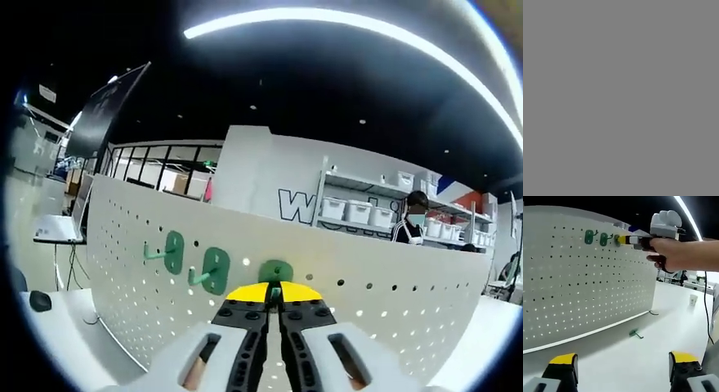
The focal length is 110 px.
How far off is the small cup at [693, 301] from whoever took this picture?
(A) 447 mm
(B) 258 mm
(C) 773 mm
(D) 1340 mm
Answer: C
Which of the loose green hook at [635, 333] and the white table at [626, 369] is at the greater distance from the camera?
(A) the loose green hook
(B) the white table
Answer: A
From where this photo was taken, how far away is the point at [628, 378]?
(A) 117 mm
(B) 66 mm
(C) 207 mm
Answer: C
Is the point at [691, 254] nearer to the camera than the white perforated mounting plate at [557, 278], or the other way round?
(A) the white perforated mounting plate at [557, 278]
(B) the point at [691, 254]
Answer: B
